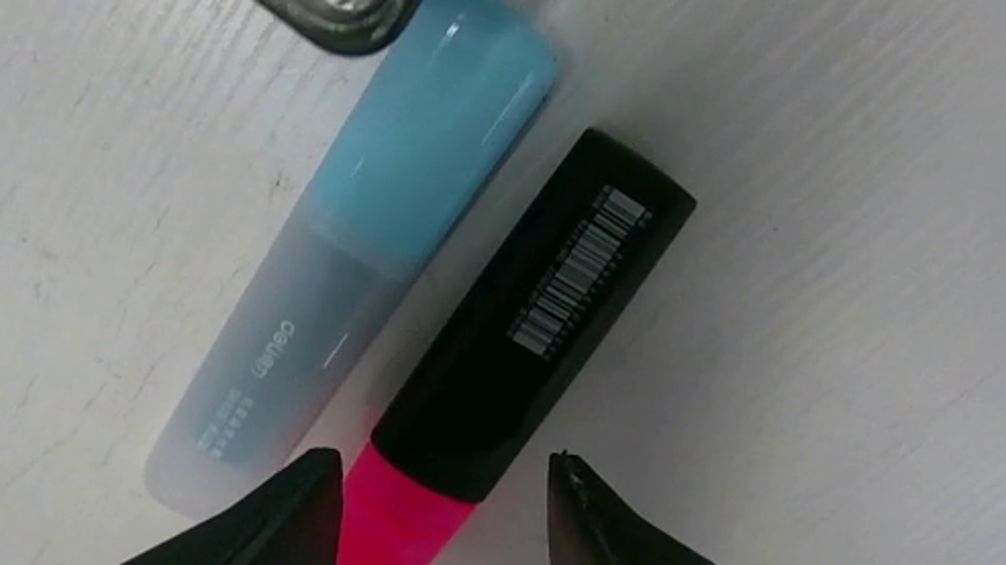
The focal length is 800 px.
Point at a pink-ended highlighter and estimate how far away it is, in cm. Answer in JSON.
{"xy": [560, 280], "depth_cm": 14.1}
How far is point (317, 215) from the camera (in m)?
0.133
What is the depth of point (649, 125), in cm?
14.0
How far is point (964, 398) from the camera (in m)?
0.165
